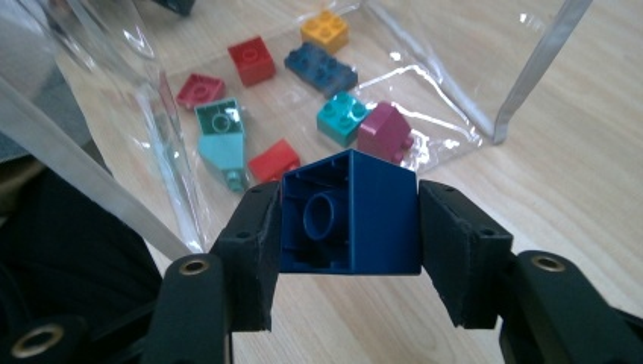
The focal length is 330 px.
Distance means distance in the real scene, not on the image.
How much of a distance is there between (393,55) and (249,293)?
28.7 cm

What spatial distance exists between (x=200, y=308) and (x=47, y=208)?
377 millimetres

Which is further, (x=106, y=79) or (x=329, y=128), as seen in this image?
(x=106, y=79)

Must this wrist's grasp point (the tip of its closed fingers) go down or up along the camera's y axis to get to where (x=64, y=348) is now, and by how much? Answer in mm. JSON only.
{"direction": "down", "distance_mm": 20}

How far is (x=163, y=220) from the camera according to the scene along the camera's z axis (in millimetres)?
242

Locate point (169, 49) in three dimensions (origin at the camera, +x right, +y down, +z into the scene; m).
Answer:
(-0.151, -0.132, 0.326)

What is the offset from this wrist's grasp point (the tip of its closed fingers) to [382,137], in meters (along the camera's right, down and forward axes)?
(0.035, -0.038, 0.121)

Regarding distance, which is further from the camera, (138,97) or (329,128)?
(138,97)

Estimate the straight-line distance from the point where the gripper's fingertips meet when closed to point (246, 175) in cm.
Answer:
14.1

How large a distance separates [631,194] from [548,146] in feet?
0.200

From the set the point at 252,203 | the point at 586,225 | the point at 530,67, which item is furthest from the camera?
the point at 586,225

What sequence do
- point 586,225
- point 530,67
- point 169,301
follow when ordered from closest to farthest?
point 169,301 < point 530,67 < point 586,225

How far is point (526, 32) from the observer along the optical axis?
0.310m

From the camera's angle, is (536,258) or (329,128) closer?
(536,258)

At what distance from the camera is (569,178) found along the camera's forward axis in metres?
0.240

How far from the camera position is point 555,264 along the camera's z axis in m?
0.064

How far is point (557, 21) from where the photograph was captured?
0.551 ft

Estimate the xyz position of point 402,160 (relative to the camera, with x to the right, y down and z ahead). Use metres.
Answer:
(0.062, -0.017, 0.250)

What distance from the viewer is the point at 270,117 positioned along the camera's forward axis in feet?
0.918

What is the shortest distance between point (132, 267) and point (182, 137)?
139 millimetres

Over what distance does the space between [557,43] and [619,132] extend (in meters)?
0.139

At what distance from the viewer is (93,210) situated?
1.090 feet

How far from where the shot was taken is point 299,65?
293 mm

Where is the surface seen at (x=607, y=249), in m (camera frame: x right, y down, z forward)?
(0.188, 0.044, 0.215)

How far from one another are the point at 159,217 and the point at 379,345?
0.579 feet

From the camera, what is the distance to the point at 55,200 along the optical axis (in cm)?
33.5

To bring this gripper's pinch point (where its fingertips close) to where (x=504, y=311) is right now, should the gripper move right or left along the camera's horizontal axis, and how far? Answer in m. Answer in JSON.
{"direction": "right", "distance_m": 0.030}
